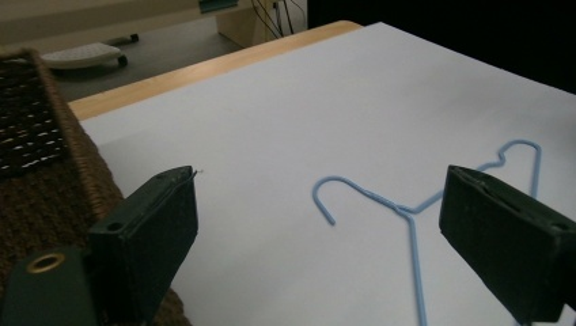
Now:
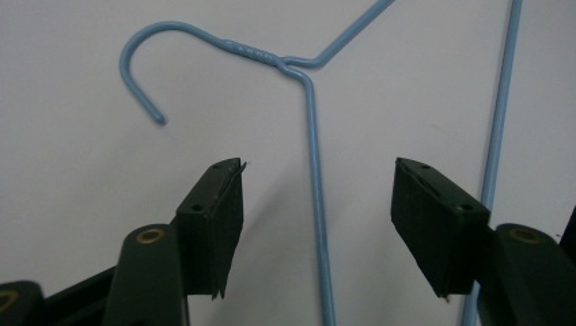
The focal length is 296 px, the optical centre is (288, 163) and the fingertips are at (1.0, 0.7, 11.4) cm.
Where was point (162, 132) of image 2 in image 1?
[333, 229]
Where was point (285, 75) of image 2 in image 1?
[398, 214]
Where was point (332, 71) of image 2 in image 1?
[424, 216]
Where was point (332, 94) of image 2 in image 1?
[424, 228]
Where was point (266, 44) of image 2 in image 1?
[388, 196]
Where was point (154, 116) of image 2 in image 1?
[329, 220]
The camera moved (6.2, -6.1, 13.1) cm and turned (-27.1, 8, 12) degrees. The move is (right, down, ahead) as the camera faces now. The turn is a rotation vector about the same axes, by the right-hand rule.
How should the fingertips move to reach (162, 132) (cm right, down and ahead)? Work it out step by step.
Same point in image 1: (333, 229)
Lens distortion: small
With the camera's turn undone = (333, 229) rotated by (27.1, -8, -12) degrees = (289, 81)
Parallax in x = 289 − 162 = 127 px
Pixels from centre = 289 − 288 = 1 px
Depth = (focal length × move right − pixels from centre × move ahead) ÷ parallax = (296 × 6.2 − 1 × 13.1) ÷ 127 = (1835.2 − 13.1) ÷ 127 = 1822.1 ÷ 127 = 14.3 cm
Right of the camera = (x − centre x) × depth ÷ focal length = (162 − 288) × 14.3 ÷ 296 = -6.1 cm
Down from the camera = (y − centre y) × depth ÷ focal length = (132 − 163) × 14.3 ÷ 296 = -1.5 cm
Offset = (right, down, depth) − fingertips = (-6.1, -1.5, 14.3) − (1.0, 0.7, 11.4) = (-7.1, -2.2, 2.9) cm
Between the fingers? no
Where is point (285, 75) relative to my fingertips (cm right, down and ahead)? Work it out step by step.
Same point in image 1: (398, 214)
Lens distortion: small
With the camera's turn undone = (398, 214) rotated by (27.1, -8, -12) degrees = (350, 52)
Parallax in x = 350 − 285 = 65 px
Pixels from centre = 350 − 288 = 62 px
Depth = (focal length × move right − pixels from centre × move ahead) ÷ parallax = (296 × 6.2 − 62 × 13.1) ÷ 65 = (1835.2 − 812.2) ÷ 65 = 1023 ÷ 65 = 15.7 cm
Right of the camera = (x − centre x) × depth ÷ focal length = (285 − 288) × 15.7 ÷ 296 = -0.2 cm
Down from the camera = (y − centre y) × depth ÷ focal length = (75 − 163) × 15.7 ÷ 296 = -4.7 cm
Offset = (right, down, depth) − fingertips = (-0.2, -4.7, 15.7) − (1.0, 0.7, 11.4) = (-1.2, -5.4, 4.3) cm
Between the fingers? no
